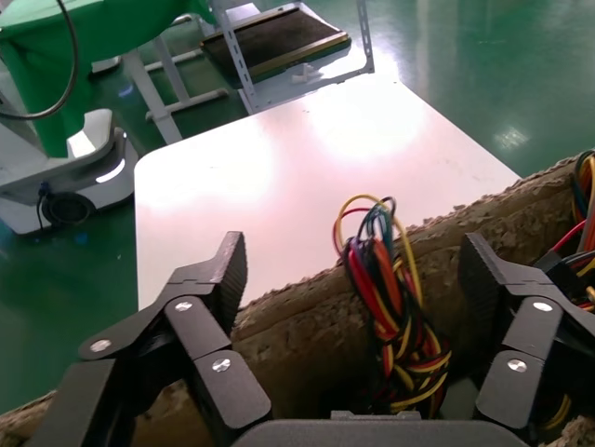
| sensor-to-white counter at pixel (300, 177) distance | 0.7 meters |
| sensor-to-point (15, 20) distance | 1.2 meters |
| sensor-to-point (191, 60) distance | 3.2 meters |
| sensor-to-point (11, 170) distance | 1.8 meters |
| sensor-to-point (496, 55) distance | 2.1 meters |
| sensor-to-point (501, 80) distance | 1.9 meters |
